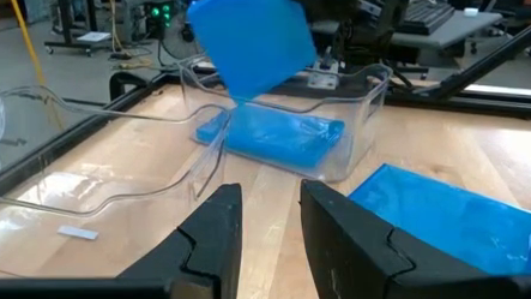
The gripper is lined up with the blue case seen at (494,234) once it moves 0.23 metres to the right and 0.16 metres down.
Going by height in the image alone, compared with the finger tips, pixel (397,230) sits lower.
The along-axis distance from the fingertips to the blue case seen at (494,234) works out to 0.20 metres.
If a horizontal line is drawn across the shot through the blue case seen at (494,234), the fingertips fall above it.
